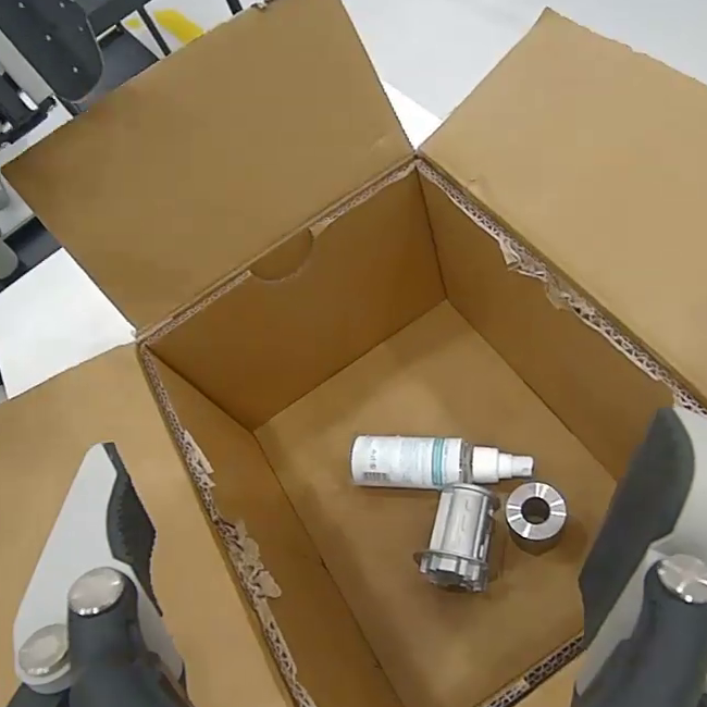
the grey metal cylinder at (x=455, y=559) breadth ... 0.04 m
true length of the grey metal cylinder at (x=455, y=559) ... 0.07 m
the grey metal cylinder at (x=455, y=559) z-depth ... 0.35 m
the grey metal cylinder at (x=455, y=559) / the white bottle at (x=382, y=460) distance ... 0.09 m
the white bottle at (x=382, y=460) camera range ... 0.40 m
